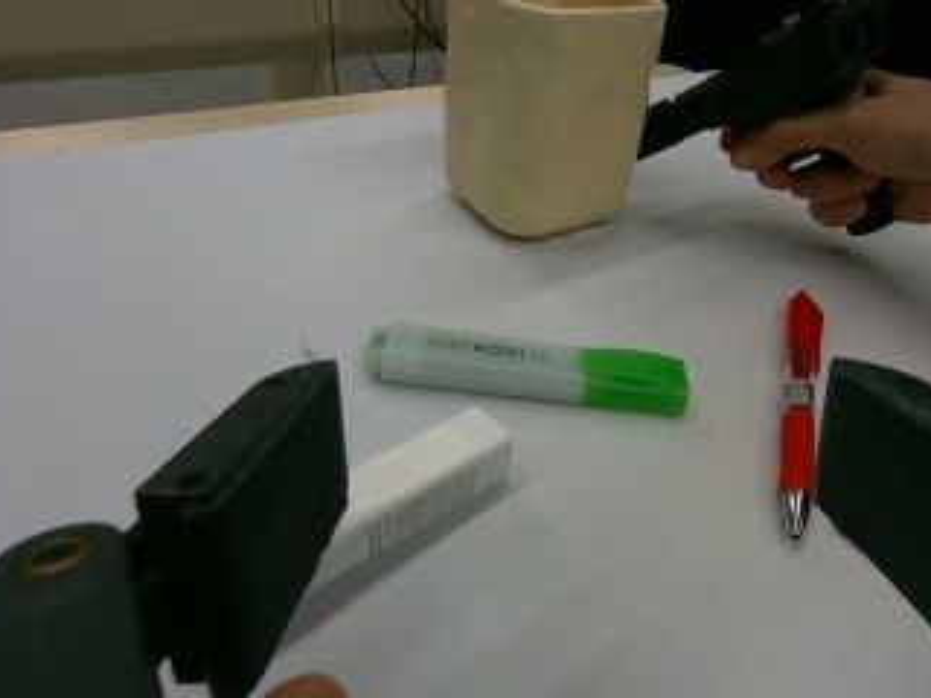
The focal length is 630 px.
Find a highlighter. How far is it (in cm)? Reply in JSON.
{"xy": [528, 367], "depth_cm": 23.4}
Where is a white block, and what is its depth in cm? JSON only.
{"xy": [417, 487], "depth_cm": 18.0}
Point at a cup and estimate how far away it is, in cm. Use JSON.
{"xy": [551, 111], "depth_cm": 27.7}
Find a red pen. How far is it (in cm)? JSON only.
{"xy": [798, 399], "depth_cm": 24.2}
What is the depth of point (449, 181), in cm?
34.5
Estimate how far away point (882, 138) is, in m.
0.28
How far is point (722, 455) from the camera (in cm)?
22.9
